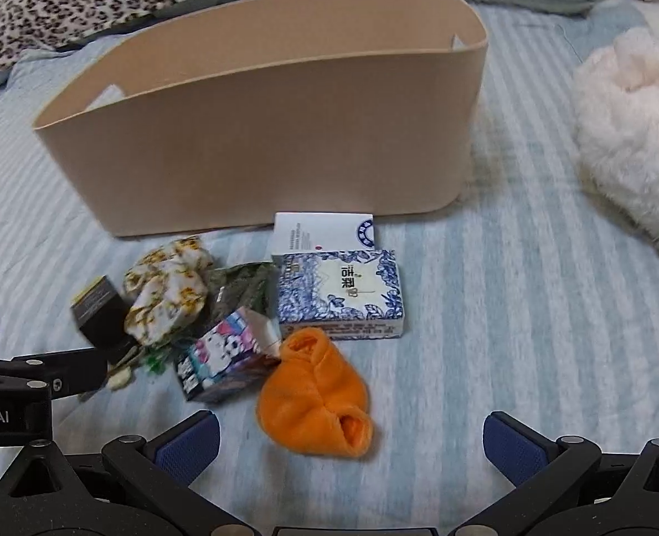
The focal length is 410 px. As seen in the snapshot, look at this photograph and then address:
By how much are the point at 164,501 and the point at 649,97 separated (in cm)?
34.6

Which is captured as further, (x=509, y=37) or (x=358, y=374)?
(x=509, y=37)

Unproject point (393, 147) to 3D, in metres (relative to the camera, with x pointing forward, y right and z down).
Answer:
(0.216, 0.034, -0.065)

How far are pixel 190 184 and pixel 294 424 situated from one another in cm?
15.4

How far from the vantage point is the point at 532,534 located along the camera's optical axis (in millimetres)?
49

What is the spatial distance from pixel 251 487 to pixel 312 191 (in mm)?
165

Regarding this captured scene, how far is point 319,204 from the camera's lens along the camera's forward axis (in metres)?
0.25

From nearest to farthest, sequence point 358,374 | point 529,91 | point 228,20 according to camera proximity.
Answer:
point 358,374
point 228,20
point 529,91

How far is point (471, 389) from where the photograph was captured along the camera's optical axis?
0.626 ft

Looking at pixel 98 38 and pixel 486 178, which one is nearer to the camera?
pixel 486 178

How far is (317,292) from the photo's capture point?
213mm

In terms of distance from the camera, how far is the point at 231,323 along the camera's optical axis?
18.4 cm

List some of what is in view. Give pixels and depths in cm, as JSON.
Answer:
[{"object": "striped blue bedspread", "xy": [525, 318], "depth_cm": 21.1}, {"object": "soft orange sock", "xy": [315, 401], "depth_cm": 17.4}, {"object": "big tan plastic bin", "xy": [259, 152], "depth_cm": 22.0}]

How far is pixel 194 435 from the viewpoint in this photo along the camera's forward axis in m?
0.11

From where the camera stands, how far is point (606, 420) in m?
0.17

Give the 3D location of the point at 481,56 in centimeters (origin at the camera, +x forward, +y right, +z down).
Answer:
(18.0, 7.4, -10.9)

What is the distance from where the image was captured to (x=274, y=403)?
180 mm

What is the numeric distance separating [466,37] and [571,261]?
165 mm
